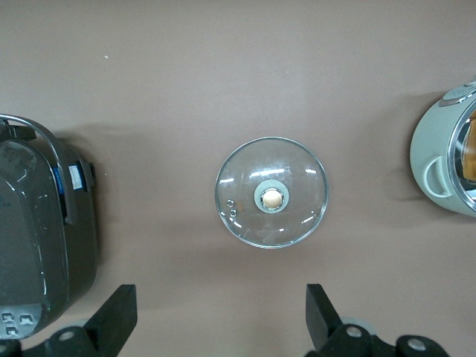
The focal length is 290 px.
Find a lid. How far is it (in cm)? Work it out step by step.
Position in the image: (272, 193)
Opposite edges: (216, 192), (327, 192)
Apparent span = 327 - 216 = 111 px
Physical span ≈ 23.5 cm
Depth = focal length × physical span / apparent span = 290 × 23.5 / 111 = 61.4 cm
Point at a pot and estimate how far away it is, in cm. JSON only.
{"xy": [444, 161], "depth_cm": 47.5}
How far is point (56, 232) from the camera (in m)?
0.453
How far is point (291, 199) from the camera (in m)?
0.611
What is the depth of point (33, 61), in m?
0.600
